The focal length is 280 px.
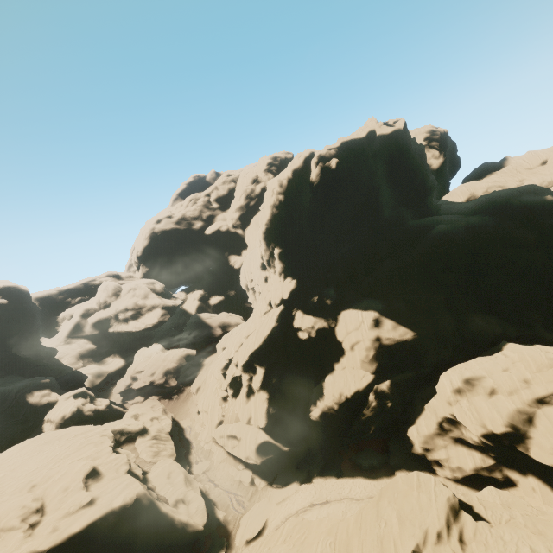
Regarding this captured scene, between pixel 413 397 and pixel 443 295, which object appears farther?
pixel 443 295

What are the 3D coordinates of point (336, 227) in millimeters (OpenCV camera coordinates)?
(9583, -7791, 44125)

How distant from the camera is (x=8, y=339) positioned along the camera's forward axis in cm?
5822

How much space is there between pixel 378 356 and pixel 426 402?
741 cm

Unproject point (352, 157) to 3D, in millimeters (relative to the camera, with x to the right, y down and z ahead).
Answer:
(11638, -18289, 42562)

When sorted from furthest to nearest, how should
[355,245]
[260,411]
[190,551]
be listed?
[355,245] > [260,411] > [190,551]

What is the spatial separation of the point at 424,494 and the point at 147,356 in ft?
231

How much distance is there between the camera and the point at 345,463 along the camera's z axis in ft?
120

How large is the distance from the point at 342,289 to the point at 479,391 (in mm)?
22021

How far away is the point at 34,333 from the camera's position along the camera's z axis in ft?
215

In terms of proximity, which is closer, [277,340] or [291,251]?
[277,340]

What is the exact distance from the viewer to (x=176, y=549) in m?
28.0

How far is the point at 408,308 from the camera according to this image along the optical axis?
3866cm

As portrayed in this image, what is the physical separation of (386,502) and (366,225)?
36172 mm

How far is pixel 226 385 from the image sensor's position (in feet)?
162

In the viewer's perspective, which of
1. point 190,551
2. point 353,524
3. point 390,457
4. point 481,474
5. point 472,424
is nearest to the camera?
point 353,524

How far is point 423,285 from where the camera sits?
41.2 meters

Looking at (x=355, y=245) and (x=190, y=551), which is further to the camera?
(x=355, y=245)

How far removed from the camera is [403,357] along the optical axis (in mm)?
35406

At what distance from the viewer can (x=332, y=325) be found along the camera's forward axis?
131 ft

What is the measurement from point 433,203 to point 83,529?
66921mm

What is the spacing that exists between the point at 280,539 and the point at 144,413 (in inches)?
1382

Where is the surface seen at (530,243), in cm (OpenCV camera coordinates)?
(3374, -443, 3678)
